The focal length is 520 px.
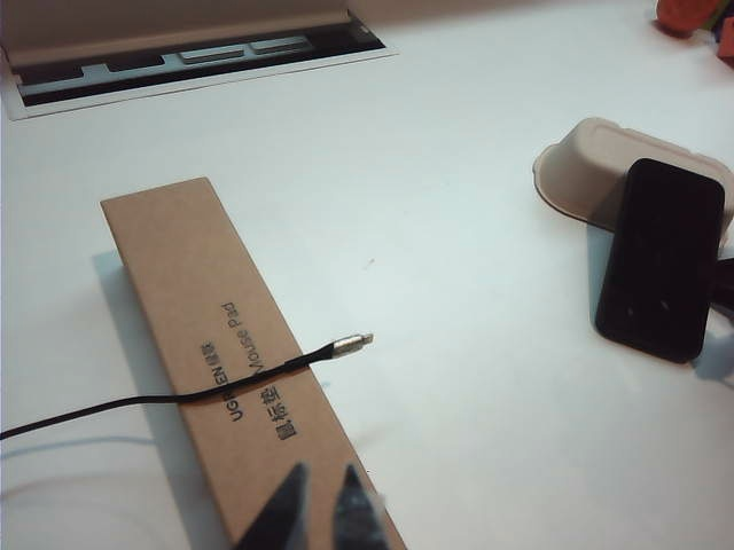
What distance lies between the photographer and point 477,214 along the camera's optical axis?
1.525 feet

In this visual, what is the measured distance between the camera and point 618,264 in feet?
1.357

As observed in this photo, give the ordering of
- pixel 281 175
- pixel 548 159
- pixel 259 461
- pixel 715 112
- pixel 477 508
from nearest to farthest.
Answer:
pixel 259 461 < pixel 477 508 < pixel 281 175 < pixel 548 159 < pixel 715 112

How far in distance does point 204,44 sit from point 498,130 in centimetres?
32.3

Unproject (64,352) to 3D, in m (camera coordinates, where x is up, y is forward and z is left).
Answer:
(-0.047, 0.324, 0.193)

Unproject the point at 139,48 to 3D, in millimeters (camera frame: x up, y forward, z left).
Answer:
(231, 530, 240)

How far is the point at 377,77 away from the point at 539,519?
45.7 centimetres

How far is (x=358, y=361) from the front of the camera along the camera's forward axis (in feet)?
1.162

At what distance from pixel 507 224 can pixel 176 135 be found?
30.2 centimetres

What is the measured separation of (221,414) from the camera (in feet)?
0.822

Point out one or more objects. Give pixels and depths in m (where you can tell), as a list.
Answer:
- cable (161,398)
- box (235,367): 0.266 m
- off-white tray (592,166): 0.459 m

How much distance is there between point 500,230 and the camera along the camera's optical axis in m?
0.457

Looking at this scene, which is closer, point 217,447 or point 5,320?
point 217,447

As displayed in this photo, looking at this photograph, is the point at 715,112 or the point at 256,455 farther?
the point at 715,112

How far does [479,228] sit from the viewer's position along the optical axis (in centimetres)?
45.4

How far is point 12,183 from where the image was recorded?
395 mm

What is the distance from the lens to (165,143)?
45.1cm

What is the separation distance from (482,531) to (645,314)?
0.212 metres
